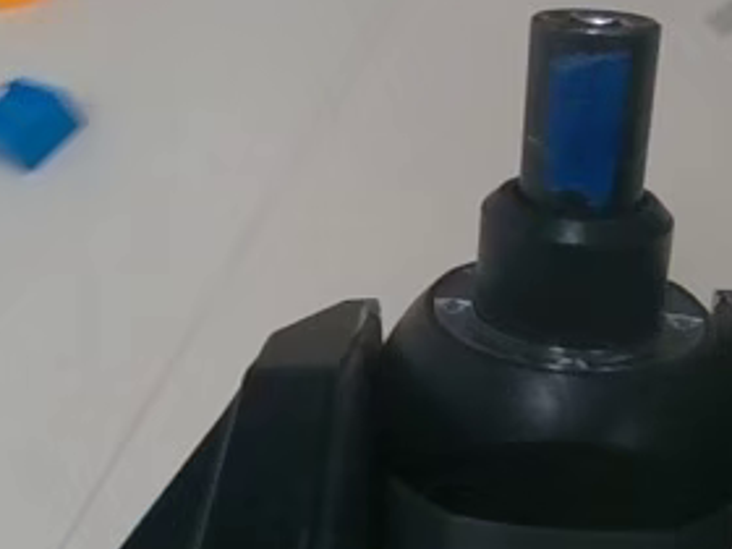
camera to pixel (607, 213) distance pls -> 8.2 centimeters
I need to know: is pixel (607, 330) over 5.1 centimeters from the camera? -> yes
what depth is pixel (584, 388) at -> 8.1 centimeters
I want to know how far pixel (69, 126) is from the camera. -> 45.3 centimeters
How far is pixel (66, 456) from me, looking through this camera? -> 31.9 centimeters
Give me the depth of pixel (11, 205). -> 43.2 centimeters
